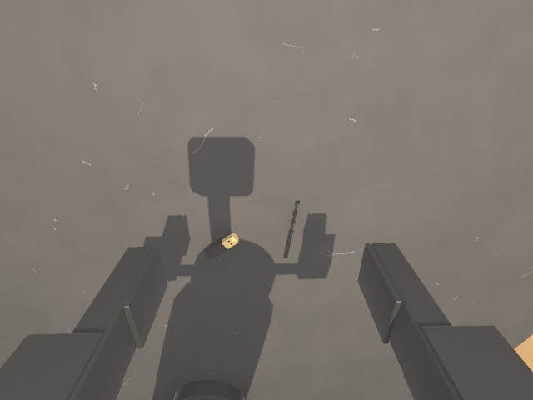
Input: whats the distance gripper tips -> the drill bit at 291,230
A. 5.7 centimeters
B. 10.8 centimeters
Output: B
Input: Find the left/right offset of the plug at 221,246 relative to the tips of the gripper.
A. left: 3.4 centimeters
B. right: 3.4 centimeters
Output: A
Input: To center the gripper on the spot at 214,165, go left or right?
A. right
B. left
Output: B
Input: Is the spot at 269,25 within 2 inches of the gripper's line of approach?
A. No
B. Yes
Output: A
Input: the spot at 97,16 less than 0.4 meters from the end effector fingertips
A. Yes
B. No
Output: A
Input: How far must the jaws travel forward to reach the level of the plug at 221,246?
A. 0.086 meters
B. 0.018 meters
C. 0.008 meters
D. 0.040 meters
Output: A
